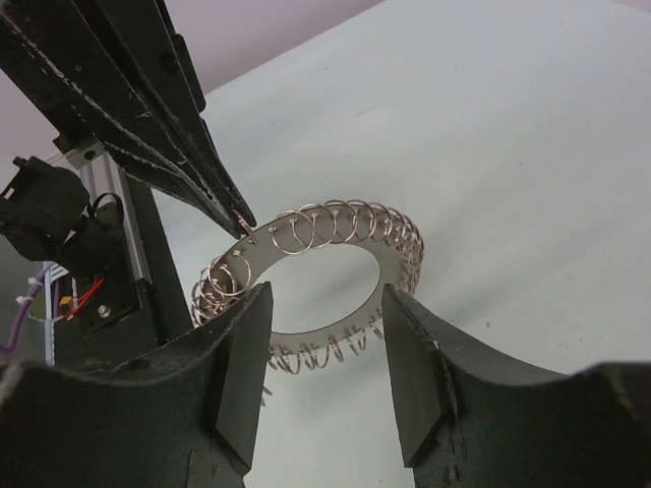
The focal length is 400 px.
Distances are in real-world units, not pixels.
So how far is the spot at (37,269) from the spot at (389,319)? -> approx. 58.5 cm
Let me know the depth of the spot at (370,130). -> approx. 53.0 cm
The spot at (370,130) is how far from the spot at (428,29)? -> approx. 23.6 cm
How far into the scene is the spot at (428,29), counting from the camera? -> approx. 62.6 cm
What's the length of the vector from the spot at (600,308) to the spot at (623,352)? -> approx. 3.9 cm
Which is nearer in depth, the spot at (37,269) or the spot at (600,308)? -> the spot at (600,308)
